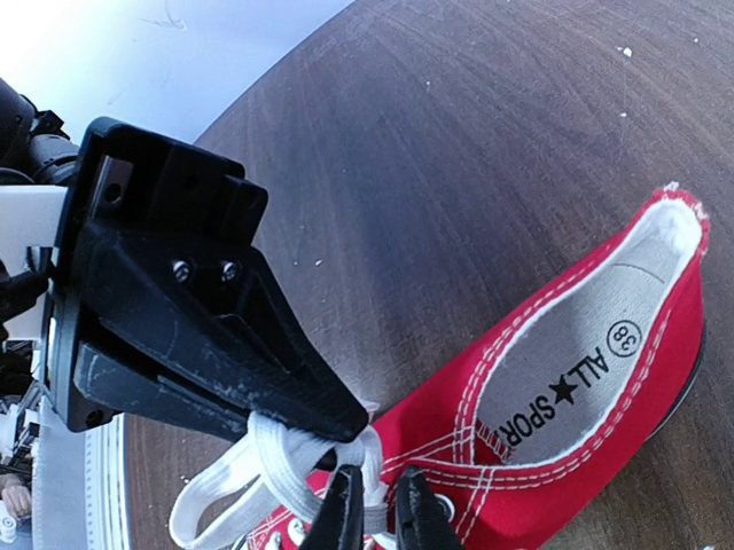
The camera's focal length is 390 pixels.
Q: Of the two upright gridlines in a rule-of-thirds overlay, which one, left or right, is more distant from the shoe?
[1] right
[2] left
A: [2] left
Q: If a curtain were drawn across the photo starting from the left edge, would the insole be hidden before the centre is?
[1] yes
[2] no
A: [2] no
